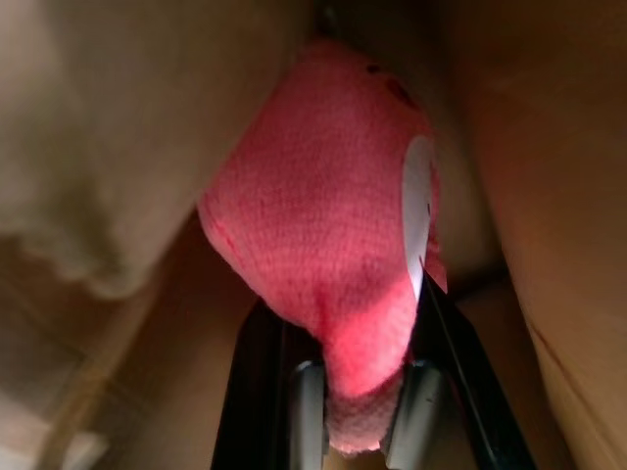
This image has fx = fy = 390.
### Please verify whether the lens is less than 0.2 m from point (71, 193).
A) Yes
B) No
A

### Say whether the pink plush toy seen at (333, 214) is located less than 0.04 m from the camera that shot this.
A) No
B) Yes
A

### Estimate the camera's range to point (156, 37).
A) 0.121 m
B) 0.074 m
B

### depth from camera for point (144, 23)
A) 0.127 m
B) 0.070 m
C) 0.038 m
D) 0.021 m
B

### Determine whether point (59, 140) is located at a distance greater than 0.05 m from the camera.
A) No
B) Yes
B

### Find the distance between point (227, 191) and the pink plush toy seen at (333, 214).
0.020 m.

### In this picture, how far from the camera is point (227, 191)?
A) 0.067 m
B) 0.129 m
A

